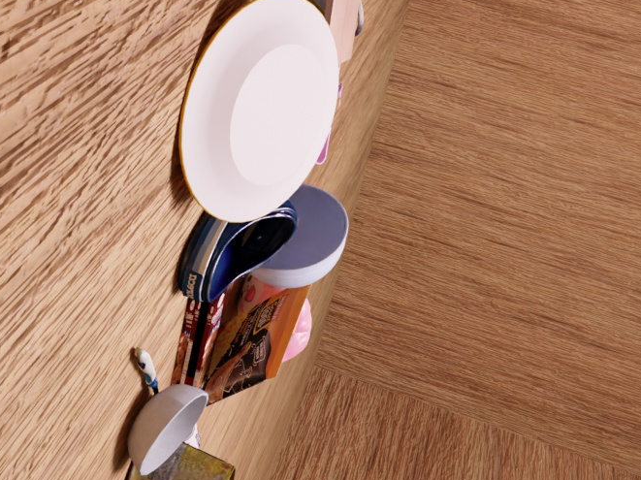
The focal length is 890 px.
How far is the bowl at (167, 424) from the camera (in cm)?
94.9
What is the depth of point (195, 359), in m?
1.055
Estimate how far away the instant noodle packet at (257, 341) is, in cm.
115.5
